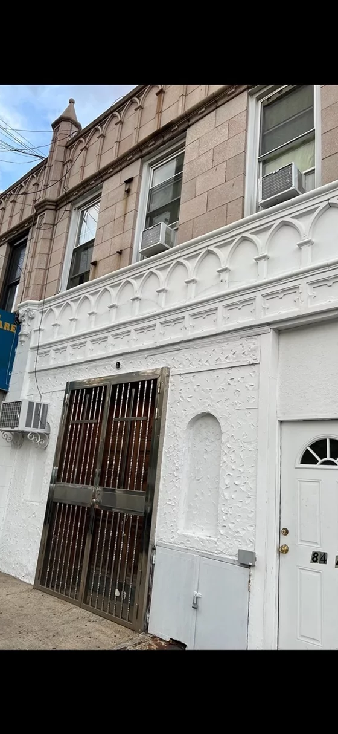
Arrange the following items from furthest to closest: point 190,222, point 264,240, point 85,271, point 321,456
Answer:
point 85,271 > point 190,222 > point 264,240 > point 321,456

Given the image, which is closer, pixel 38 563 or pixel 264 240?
pixel 264 240

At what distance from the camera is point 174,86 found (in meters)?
6.89

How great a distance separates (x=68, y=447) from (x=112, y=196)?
426 cm

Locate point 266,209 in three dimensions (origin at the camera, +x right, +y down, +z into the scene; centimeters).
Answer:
(107, -172, 484)

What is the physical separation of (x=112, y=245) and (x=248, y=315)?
3325 mm

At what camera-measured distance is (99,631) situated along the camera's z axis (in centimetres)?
490

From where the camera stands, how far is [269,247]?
15.6 ft

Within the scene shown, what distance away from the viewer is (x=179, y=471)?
5.02 metres

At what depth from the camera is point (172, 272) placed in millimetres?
5817

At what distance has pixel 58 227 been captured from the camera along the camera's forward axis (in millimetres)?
8952

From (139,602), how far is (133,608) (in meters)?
0.13

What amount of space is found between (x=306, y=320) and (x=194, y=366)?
1454mm

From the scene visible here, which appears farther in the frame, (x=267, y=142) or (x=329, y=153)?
(x=267, y=142)

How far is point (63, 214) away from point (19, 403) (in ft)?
13.4

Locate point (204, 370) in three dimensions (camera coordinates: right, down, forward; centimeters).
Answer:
(40, 4, 505)

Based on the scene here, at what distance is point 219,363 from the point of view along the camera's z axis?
16.1ft

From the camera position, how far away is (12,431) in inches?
300

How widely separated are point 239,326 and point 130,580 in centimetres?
317

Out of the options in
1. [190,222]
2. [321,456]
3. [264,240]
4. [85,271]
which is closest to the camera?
[321,456]

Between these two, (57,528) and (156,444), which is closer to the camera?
(156,444)

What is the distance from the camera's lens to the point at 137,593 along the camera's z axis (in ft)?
16.3

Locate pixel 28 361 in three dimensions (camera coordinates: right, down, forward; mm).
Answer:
(-2541, -93, 8089)
